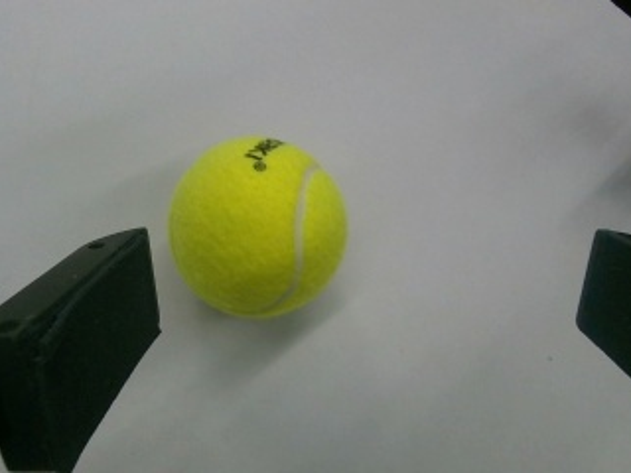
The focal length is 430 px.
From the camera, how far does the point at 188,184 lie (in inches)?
5.63

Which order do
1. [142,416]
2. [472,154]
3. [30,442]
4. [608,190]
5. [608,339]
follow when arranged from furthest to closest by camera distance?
[608,190]
[472,154]
[142,416]
[608,339]
[30,442]

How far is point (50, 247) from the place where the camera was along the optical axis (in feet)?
0.568

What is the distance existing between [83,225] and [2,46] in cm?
10.6

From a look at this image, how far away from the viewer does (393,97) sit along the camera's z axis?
265 millimetres

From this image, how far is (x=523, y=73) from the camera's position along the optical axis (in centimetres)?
31.3

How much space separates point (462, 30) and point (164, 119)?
23.1cm

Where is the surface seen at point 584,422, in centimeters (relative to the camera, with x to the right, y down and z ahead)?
(12.8, 8.9, 20.0)

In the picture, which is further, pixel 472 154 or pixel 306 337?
pixel 472 154

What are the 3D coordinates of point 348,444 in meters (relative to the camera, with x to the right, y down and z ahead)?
(0.013, 0.083, 0.170)

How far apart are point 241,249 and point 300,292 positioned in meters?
0.028

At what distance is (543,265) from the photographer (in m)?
0.238

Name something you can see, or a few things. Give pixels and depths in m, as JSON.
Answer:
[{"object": "yellow tennis ball", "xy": [259, 227], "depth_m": 0.131}]

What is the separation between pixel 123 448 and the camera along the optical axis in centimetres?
15.0

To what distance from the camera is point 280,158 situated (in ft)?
0.464

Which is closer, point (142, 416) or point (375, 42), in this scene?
point (142, 416)

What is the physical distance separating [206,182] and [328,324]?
0.086 metres

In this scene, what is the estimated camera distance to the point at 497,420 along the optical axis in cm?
19.0
